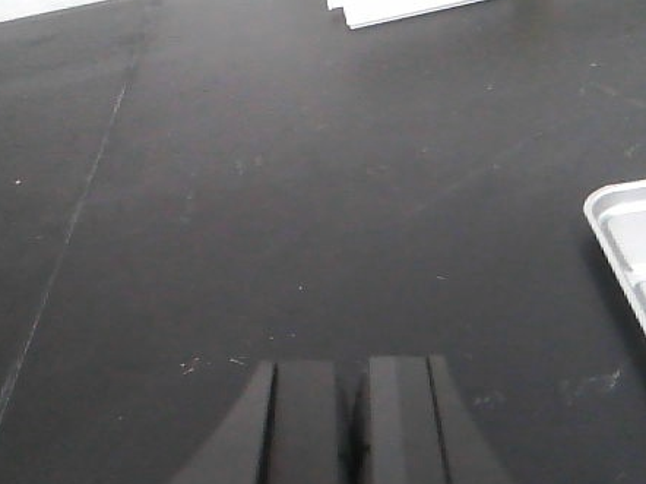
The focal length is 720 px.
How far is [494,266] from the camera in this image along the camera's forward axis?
32.2 cm

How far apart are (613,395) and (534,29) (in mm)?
318

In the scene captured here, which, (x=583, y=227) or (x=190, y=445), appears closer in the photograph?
(x=190, y=445)

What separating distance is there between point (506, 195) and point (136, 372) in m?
0.196

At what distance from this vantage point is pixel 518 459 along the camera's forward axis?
0.248 metres

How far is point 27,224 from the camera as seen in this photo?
439mm

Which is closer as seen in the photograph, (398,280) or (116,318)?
(398,280)

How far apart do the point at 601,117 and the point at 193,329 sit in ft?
0.816

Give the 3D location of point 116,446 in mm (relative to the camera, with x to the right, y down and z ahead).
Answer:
(-82, 81, 291)

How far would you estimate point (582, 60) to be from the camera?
450mm

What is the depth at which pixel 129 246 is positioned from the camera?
0.397m

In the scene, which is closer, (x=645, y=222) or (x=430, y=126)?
(x=645, y=222)

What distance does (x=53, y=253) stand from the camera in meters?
0.409

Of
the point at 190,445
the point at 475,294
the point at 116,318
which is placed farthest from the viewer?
the point at 116,318

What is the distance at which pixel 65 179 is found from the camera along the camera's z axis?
0.473 metres

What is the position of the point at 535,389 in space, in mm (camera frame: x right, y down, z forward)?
(80, 55, 267)

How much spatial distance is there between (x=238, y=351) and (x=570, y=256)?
0.152 m

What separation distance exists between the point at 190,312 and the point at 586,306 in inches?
7.04

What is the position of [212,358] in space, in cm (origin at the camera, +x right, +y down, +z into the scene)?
(-4.8, 5.1, 31.7)

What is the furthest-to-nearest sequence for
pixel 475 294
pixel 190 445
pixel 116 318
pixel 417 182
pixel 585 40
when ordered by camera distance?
1. pixel 585 40
2. pixel 417 182
3. pixel 116 318
4. pixel 475 294
5. pixel 190 445

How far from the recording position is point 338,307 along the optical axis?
32.4cm

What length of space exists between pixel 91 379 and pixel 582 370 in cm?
20.7

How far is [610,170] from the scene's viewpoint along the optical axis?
1.173ft
